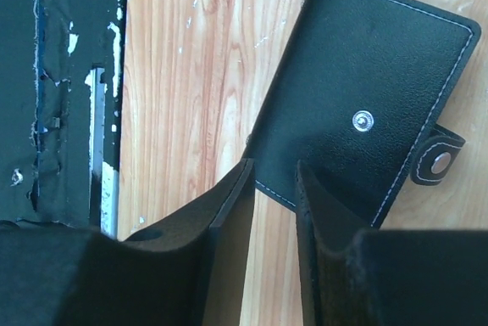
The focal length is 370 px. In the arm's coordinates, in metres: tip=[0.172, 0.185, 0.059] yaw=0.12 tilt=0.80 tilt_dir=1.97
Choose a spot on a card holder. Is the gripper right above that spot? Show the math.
Card holder: at (378, 50)
Spot straight below the gripper: (285, 159)
Error right in the picture ~ 0.040 m
Error up in the picture ~ 0.049 m
Picture right, in the arm's axes = (cos(yaw), sin(yaw)) = (cos(0.12), sin(0.12)) = (0.993, 0.120)
Picture up, in the arm's axes = (-sin(yaw), cos(yaw)) = (-0.120, 0.993)
Move = error right * picture right + error up * picture up = 0.040 * (0.993, 0.120) + 0.049 * (-0.120, 0.993) = (0.034, 0.053) m
New position = tip + move = (0.172, 0.185) + (0.034, 0.053) = (0.206, 0.238) m
Length of the move = sqrt(0.034**2 + 0.053**2) = 0.063 m
Lined up (within 0.02 m)? 0.063 >= 0.02, so no
